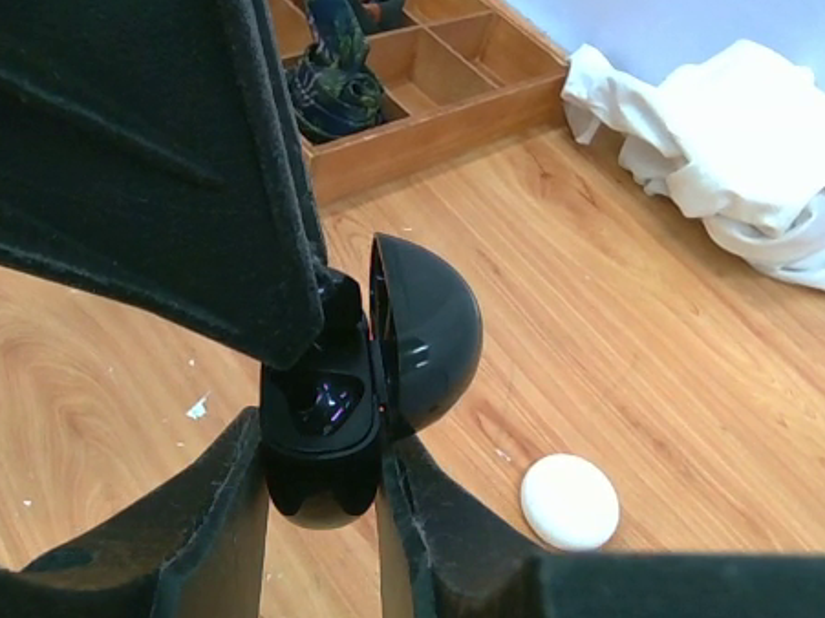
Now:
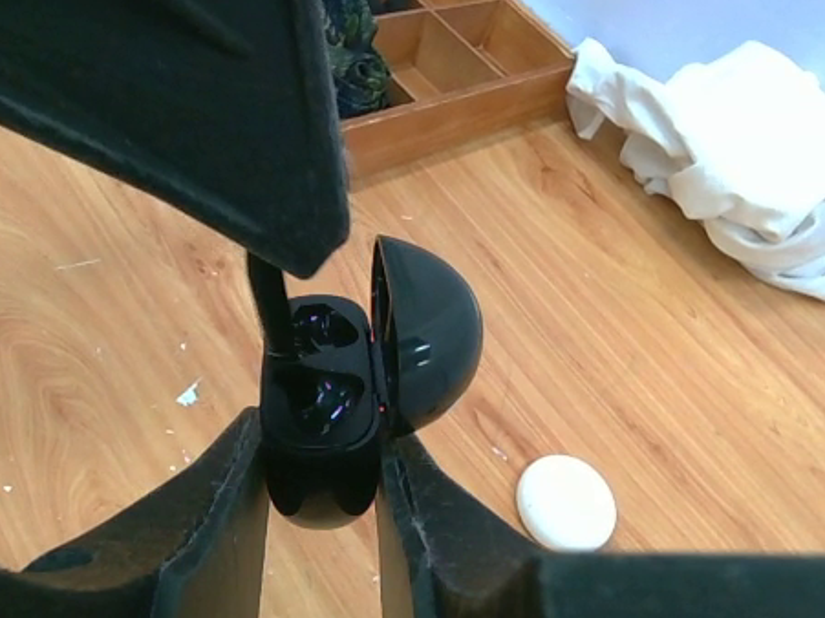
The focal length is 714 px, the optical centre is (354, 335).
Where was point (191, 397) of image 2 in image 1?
[200, 411]
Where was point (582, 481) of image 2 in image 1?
[586, 479]
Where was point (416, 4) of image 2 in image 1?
[409, 22]
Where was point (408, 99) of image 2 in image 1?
[404, 114]
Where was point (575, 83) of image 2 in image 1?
[569, 90]
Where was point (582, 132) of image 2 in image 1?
[580, 137]
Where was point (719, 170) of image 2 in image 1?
[713, 168]
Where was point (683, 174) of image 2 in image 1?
[678, 174]
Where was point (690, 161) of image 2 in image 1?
[685, 161]
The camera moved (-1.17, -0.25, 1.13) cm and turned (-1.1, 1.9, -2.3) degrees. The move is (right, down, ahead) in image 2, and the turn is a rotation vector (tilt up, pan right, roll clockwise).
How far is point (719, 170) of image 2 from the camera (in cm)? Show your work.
Same point in image 1: (713, 168)
Lens distortion: small
Without the rotation = (713, 168) rotated by (1.1, -1.9, 2.3) degrees = (692, 170)
Parallax in x = 692 − 719 = -27 px
Pixels from centre = 692 − 354 = 338 px
Depth = (focal length × move right − pixels from centre × move ahead) ÷ parallax = (714 × (-1.17) − 338 × 1.13) ÷ (-27) = (-835.38 − 381.94) ÷ (-27) = -1217.32 ÷ (-27) = 45.1 cm
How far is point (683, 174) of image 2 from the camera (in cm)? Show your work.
Same point in image 1: (678, 174)
Lens distortion: small
Without the rotation = (678, 174) rotated by (1.1, -1.9, 2.3) degrees = (658, 175)
Parallax in x = 658 − 683 = -25 px
Pixels from centre = 658 − 354 = 304 px
Depth = (focal length × move right − pixels from centre × move ahead) ÷ parallax = (714 × (-1.17) − 304 × 1.13) ÷ (-25) = (-835.38 − 343.52) ÷ (-25) = -1178.9 ÷ (-25) = 47.2 cm
